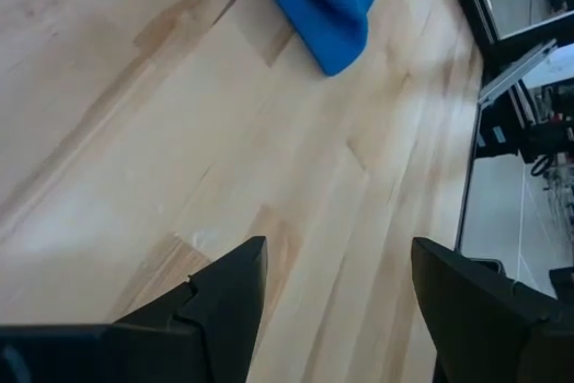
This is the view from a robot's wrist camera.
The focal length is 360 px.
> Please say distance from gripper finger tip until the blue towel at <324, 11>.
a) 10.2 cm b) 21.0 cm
b) 21.0 cm
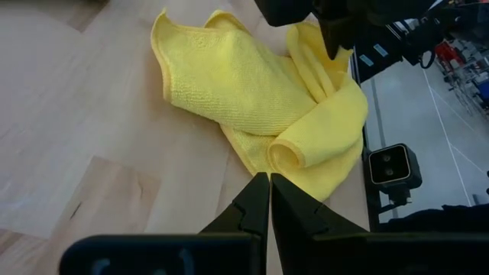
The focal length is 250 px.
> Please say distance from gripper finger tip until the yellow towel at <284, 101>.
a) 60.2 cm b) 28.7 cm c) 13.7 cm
c) 13.7 cm
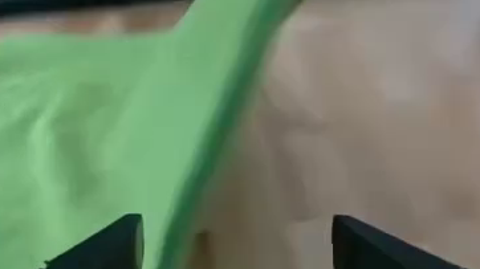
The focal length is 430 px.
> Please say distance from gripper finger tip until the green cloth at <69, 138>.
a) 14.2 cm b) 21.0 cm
b) 21.0 cm
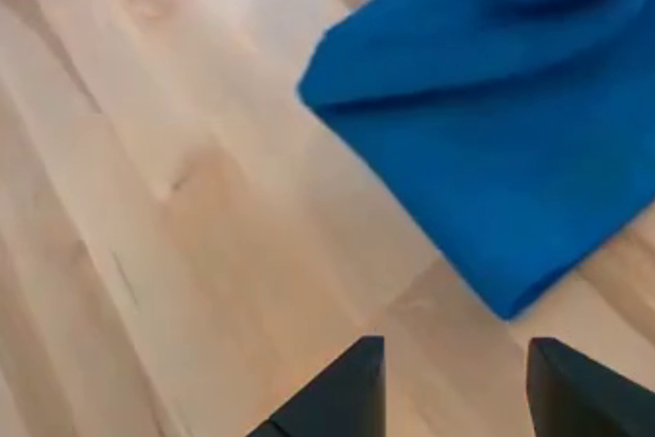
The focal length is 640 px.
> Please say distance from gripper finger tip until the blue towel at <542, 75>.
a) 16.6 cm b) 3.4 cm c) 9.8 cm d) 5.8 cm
a) 16.6 cm
